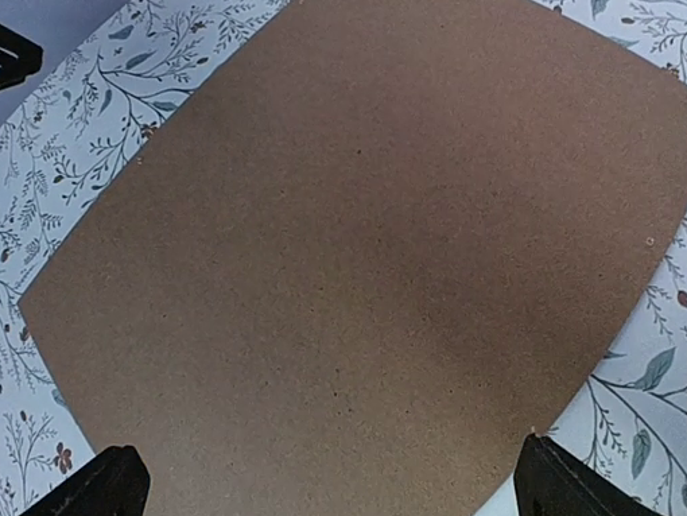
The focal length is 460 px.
Please tell me the depth of pixel (260, 113) as seen from the camera. Use cm.
28.2 cm.
What is the distance between the camera and pixel (466, 501)? Use cm.
18.4 cm.
Does pixel (337, 435) sit beyond the 12 cm mark from the camera? Answer yes or no.
Yes.
Does pixel (294, 321) fall at a range of less than 12 cm from the camera? Answer yes or no.
No.
Which of pixel (461, 187) or pixel (414, 435) is the shorter distance from the camera?
Pixel (414, 435).
Does pixel (205, 421) sit beyond the 51 cm mark from the camera? Answer yes or no.
No.
